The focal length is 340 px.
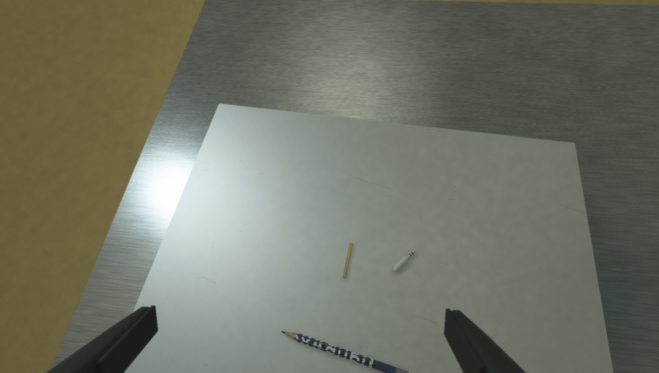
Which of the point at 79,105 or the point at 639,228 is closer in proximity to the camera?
the point at 639,228

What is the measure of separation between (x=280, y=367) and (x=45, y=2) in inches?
109.53

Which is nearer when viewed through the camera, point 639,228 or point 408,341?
point 408,341

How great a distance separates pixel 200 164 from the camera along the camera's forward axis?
1.619 ft

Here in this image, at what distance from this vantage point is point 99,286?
0.420 metres

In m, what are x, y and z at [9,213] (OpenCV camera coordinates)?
(-1.368, 0.115, 1.437)

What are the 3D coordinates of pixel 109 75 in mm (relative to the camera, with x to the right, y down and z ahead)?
(-1166, -586, 1777)

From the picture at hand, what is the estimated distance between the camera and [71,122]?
5.402 ft

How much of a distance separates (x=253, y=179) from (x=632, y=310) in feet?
1.580

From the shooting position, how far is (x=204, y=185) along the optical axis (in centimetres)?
47.7

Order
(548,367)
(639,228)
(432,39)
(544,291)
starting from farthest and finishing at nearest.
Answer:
(432,39) > (639,228) > (544,291) > (548,367)

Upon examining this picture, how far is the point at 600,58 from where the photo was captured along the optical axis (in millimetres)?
544

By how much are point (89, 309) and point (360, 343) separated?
0.328 m

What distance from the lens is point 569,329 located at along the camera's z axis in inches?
14.60

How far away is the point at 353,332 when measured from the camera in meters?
0.381

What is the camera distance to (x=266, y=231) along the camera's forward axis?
44.1 centimetres

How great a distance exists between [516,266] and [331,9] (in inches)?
21.07
